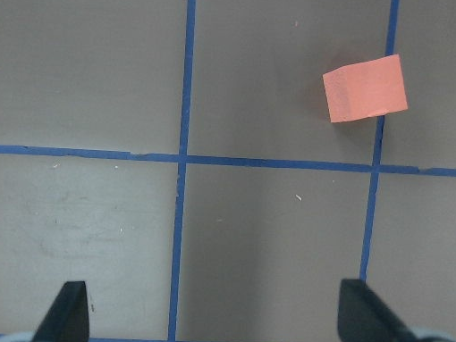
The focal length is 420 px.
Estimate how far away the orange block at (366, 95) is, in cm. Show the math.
Real span ≈ 5.7 cm
Edges: (360, 63), (370, 116)
Span in the image = √((370 - 360)² + (116 - 63)²) = 54 px
Distance = focal length · real span / span in the image = 420 · 5.7 / 54 = 44.3 cm
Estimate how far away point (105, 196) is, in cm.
51.5
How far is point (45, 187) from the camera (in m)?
0.511
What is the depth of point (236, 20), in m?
0.493
